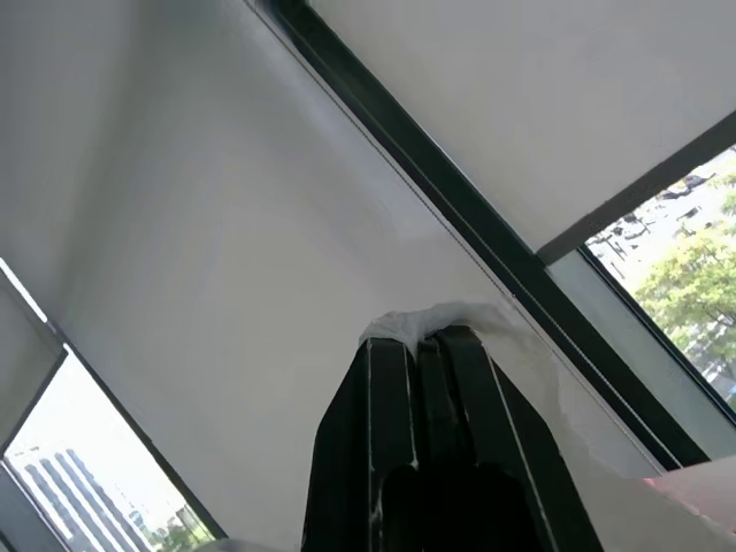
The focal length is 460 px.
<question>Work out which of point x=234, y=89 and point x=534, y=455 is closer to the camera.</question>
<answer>point x=534, y=455</answer>
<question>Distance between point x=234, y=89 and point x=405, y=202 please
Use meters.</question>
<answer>0.386</answer>
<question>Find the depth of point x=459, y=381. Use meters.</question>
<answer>0.072</answer>
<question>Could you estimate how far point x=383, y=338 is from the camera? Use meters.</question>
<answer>0.087</answer>
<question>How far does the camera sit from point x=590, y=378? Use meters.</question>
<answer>0.753</answer>
